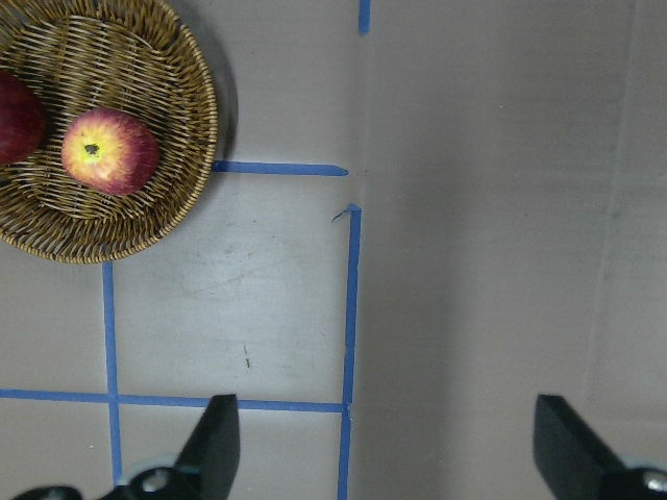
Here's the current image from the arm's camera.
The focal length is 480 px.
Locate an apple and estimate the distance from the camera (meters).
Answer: (109, 150), 0.37 m
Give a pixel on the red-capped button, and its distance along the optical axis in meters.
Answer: Not visible
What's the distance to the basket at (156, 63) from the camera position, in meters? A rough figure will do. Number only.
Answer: 0.43
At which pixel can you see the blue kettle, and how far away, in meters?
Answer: Not found
